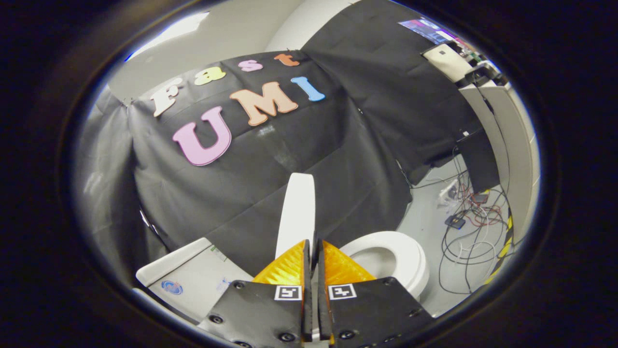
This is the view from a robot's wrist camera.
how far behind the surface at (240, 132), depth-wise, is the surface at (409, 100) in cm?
roughly 14.6 cm
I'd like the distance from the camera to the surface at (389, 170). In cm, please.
roughly 96.7 cm
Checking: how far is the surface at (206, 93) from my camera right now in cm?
roughly 63.7 cm
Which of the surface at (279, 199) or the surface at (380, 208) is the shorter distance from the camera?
the surface at (279, 199)
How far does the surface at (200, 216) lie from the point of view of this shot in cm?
roughly 52.4 cm
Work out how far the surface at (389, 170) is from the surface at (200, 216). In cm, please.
roughly 110.8 cm
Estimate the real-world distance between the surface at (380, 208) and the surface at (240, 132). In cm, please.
roughly 89.2 cm
